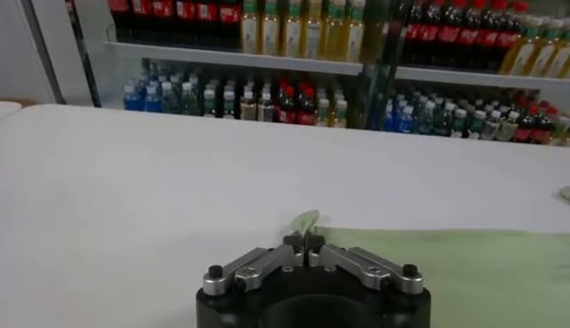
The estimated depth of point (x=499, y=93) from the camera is 1310 mm.
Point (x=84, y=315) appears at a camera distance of 168 mm.
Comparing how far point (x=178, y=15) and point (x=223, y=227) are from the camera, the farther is point (x=178, y=15).
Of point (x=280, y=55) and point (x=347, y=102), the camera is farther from point (x=347, y=102).
